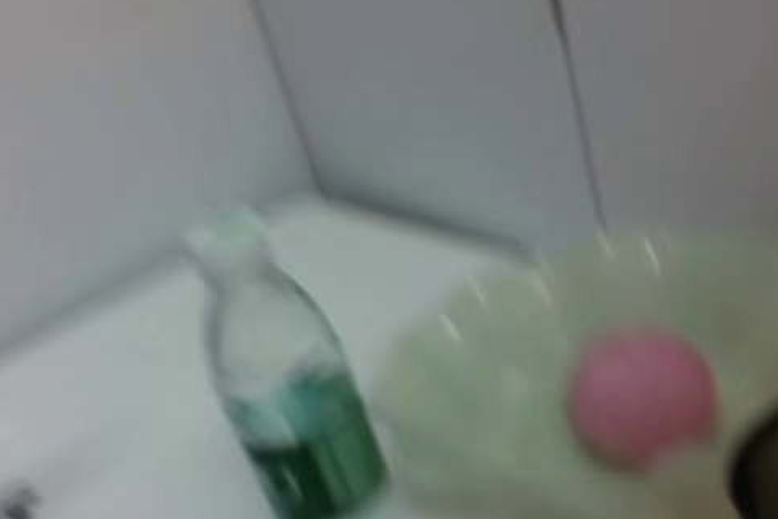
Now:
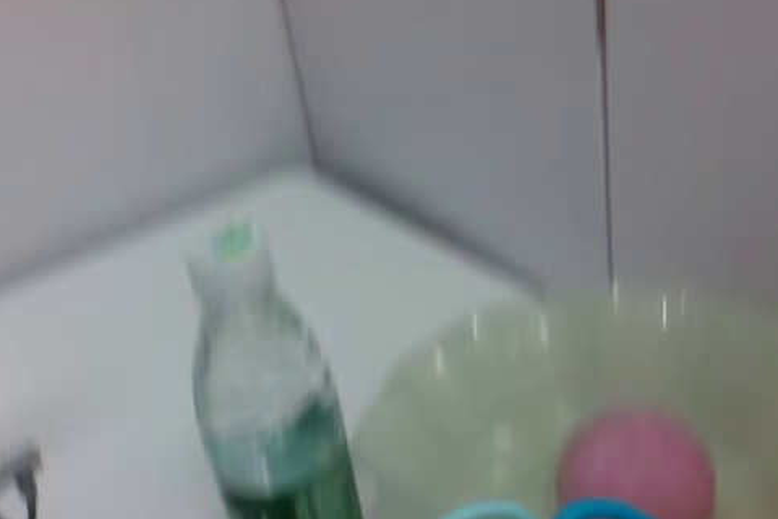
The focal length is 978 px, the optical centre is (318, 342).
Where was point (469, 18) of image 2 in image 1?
out of view
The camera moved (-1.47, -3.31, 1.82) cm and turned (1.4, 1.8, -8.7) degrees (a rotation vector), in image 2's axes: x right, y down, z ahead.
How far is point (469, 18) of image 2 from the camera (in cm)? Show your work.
Match in image 1: out of view, so can't triangulate
Estimated depth: about 66.5 cm
